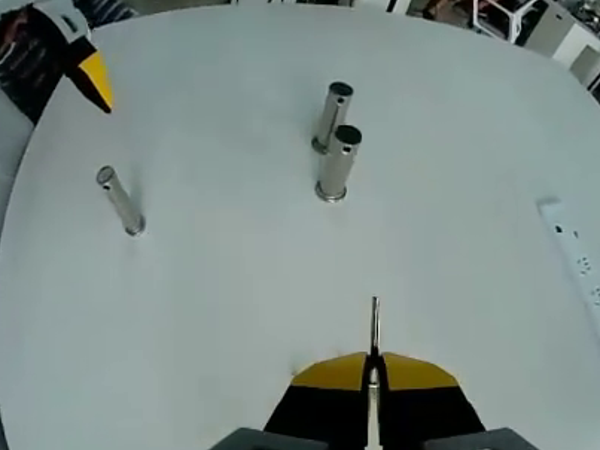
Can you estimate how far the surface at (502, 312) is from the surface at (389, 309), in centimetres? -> 10.4
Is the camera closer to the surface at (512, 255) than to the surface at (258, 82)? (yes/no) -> yes
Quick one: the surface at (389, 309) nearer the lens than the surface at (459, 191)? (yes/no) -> yes
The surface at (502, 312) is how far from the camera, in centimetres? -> 21.7
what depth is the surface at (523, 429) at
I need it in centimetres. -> 16.4
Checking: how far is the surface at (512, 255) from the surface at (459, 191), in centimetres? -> 8.2
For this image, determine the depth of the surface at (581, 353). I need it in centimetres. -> 19.6
